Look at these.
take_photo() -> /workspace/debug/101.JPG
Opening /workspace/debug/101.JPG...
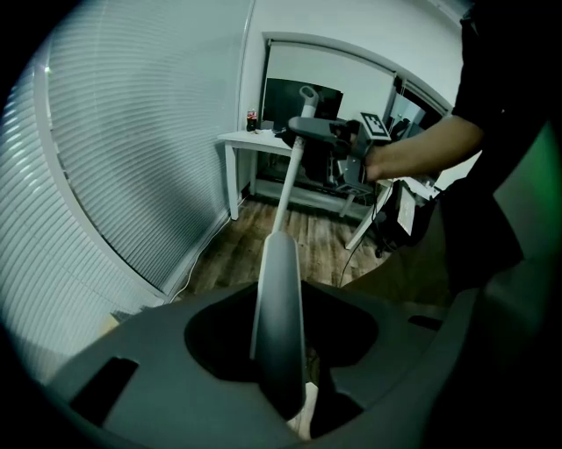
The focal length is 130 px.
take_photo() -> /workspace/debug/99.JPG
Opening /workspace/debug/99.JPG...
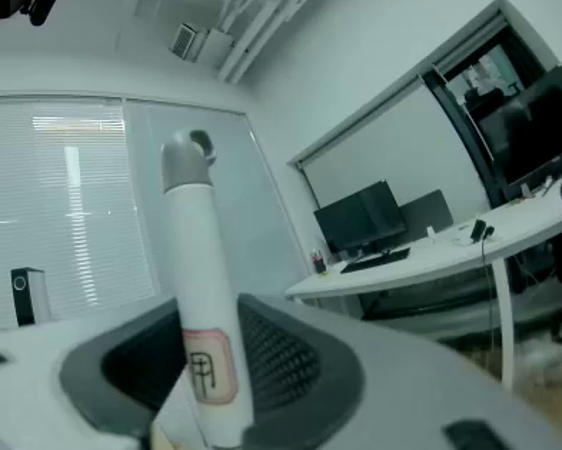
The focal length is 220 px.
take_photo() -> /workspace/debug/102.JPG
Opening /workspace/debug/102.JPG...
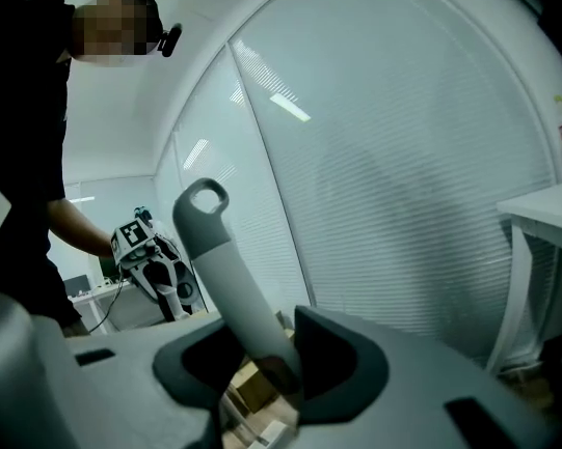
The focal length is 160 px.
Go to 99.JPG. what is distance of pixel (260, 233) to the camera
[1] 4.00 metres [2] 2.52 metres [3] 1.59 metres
[3] 1.59 metres
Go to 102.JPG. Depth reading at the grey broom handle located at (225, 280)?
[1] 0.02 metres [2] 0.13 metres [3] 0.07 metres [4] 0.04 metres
[3] 0.07 metres
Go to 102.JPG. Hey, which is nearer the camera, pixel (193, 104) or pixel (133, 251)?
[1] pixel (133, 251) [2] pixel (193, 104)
[1] pixel (133, 251)
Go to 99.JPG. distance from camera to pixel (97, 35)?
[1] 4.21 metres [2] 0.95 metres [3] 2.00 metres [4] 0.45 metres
[2] 0.95 metres
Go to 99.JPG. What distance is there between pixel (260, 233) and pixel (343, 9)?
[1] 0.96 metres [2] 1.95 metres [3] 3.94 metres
[2] 1.95 metres
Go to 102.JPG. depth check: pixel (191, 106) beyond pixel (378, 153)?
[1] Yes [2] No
[1] Yes
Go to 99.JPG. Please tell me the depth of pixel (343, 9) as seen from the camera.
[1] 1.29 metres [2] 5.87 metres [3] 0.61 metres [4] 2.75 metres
[1] 1.29 metres
